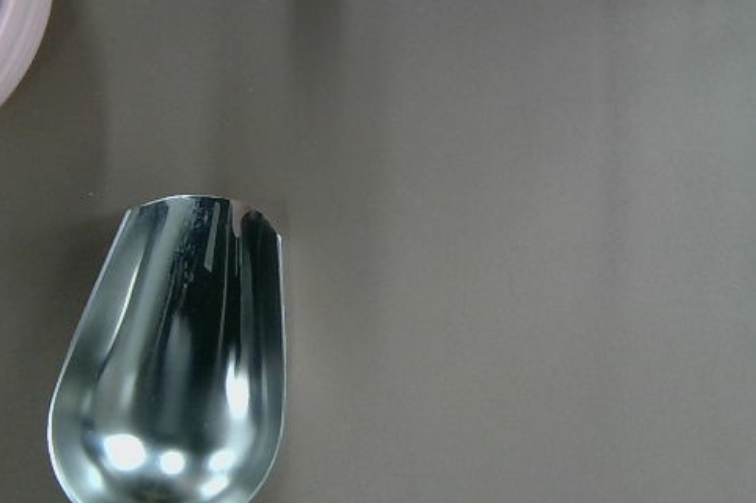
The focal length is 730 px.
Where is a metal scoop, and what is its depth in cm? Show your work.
Pixel: (167, 406)
Edge pixels: (63, 370), (279, 444)
Apparent size = sqrt((279 - 63)^2 + (444 - 370)^2) = 228 px
True size ≈ 9.8 cm
Depth = focal length * true size / apparent size = 730 * 9.8 / 228 = 31.4 cm
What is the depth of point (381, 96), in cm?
34.8
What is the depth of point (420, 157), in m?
0.349
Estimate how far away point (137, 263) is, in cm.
32.3
